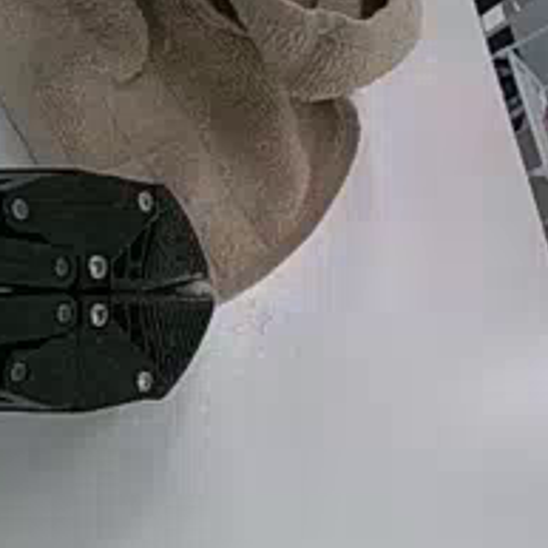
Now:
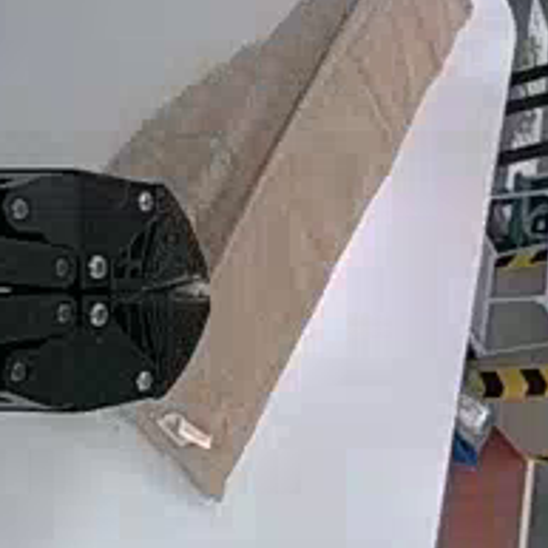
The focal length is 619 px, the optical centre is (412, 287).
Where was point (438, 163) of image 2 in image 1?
[431, 53]
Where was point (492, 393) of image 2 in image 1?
hidden
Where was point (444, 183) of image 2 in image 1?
[449, 79]
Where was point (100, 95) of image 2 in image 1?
out of view
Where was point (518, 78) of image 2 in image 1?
out of view
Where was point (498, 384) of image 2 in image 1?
hidden
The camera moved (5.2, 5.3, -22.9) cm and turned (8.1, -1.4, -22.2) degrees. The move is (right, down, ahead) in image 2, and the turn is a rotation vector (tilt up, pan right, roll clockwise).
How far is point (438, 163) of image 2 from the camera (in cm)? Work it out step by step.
In image 1: (431, 53)
Lens distortion: small
Corrected for the turn = (431, 53) rotated by (-8.1, 1.4, 22.2) degrees = (512, 172)
Parallax in x = 512 - 438 = 74 px
Pixels from centre = 512 - 412 = 100 px
Depth = (focal length * move right - pixels from centre * move ahead) / parallax = (619 * 5.2 - 100 * (-22.9)) / 74 = (3218.8 - (-2290)) / 74 = 5508.8 / 74 = 74.4 cm
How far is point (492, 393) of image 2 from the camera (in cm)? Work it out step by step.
In image 1: hidden, so can't triangulate
Estimated depth ~ 260.0 cm
